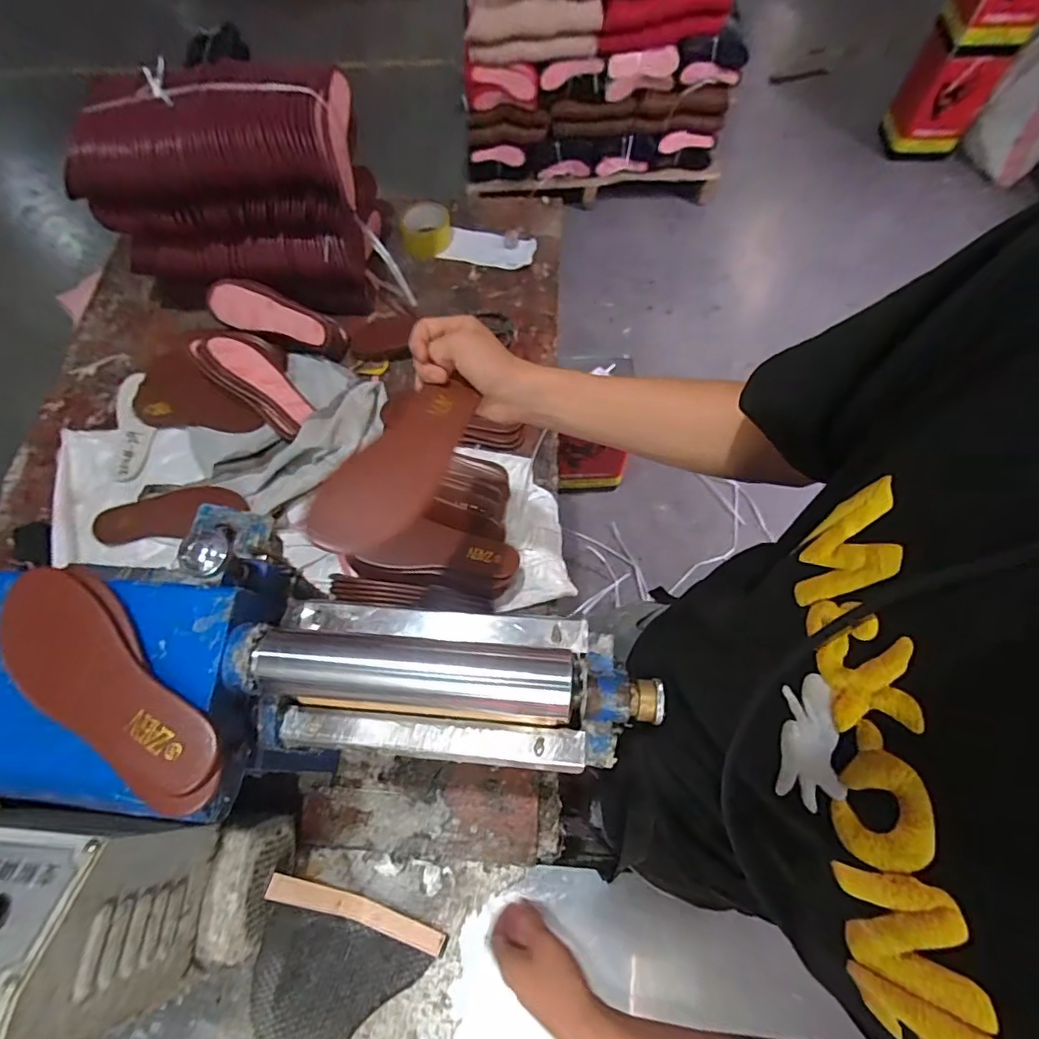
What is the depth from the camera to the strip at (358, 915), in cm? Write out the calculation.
Edge pixels: (268, 882), (447, 943)
Physical size across the view: about 21.6 cm
Size in pixels = sqrt((447 - 268)^2 + (943 - 882)^2) = 189 px
Focal length: about 540 px
Depth = focal length * physical size / size in pixels = 540 * 21.6 / 189 = 61.7 cm
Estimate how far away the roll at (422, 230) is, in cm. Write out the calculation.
Edge pixels: (426, 201), (426, 260)
Physical size across the view: about 11.5 cm
Size in pixels = 260 - 201 = 59 px
Depth = focal length * physical size / size in pixels = 540 * 11.5 / 59 = 105.3 cm
